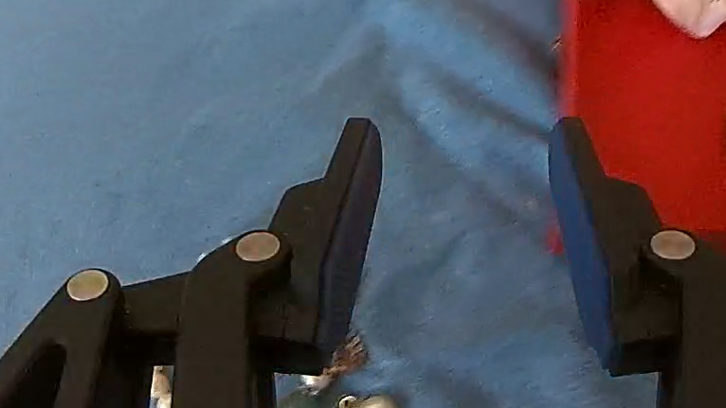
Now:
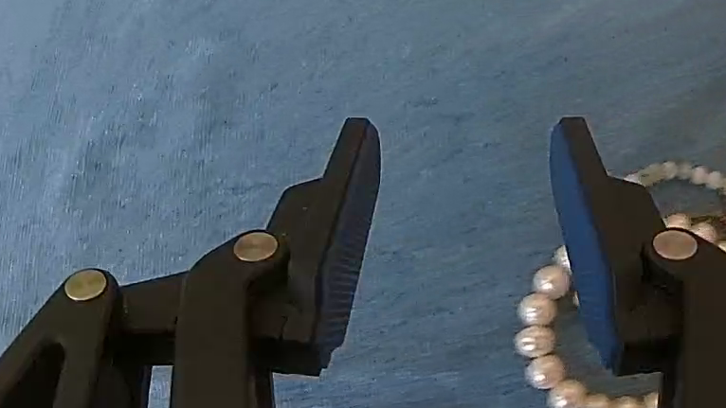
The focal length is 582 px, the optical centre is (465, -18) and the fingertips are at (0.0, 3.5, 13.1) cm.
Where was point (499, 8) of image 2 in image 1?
[163, 111]
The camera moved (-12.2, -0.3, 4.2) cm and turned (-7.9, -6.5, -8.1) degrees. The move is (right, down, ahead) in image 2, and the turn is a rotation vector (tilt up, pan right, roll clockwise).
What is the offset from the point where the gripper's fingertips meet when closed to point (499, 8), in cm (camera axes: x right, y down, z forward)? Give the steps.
In image 1: (163, 111)
Lens distortion: too large to triangulate
Depth by eye ~ 20.0 cm
Right of the camera = (x - centre x) * depth / focal length = (499 - 465) * 20.0 / 582 = 1.2 cm
Down from the camera = (y - centre y) * depth / focal length = (8 - (-18)) * 20.0 / 582 = 0.9 cm
Offset = (right, down, depth) - fingertips = (1.2, 0.9, 20.0) - (0.0, 3.5, 13.1) = (1.2, -2.6, 6.9) cm
Would the fingertips close on that exact spot? no
